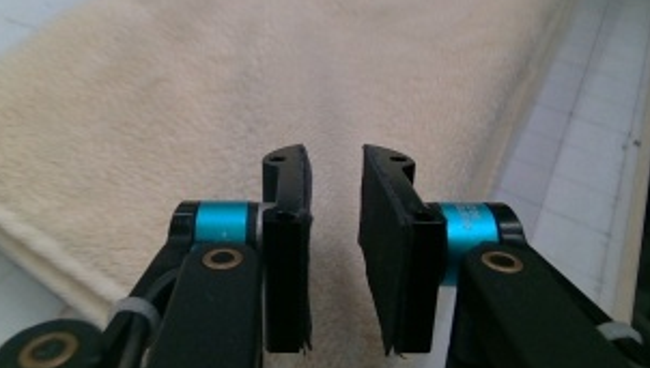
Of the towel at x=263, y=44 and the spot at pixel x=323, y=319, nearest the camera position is the spot at pixel x=323, y=319.
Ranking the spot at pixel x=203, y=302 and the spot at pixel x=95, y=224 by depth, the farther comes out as the spot at pixel x=95, y=224.
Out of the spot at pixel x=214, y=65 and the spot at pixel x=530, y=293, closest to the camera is the spot at pixel x=530, y=293.
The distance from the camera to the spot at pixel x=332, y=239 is 5.6 inches.
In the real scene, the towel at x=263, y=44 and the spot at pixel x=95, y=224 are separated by 4.4 inches, point to point.
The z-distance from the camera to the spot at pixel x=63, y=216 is 5.2 inches.
